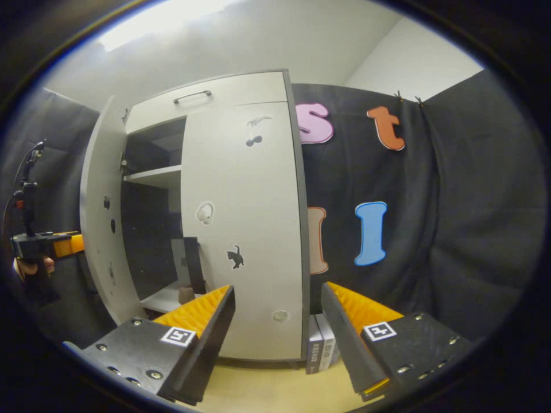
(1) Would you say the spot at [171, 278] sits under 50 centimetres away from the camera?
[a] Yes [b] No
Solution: [b]
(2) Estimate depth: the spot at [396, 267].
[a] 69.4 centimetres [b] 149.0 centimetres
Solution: [a]
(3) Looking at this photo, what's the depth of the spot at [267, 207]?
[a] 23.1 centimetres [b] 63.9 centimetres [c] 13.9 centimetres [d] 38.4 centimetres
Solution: [d]
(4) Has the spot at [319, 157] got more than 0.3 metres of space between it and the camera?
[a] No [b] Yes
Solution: [b]
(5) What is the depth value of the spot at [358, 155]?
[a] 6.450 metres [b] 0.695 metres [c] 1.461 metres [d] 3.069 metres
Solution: [b]
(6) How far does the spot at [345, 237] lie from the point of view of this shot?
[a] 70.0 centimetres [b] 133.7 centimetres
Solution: [a]
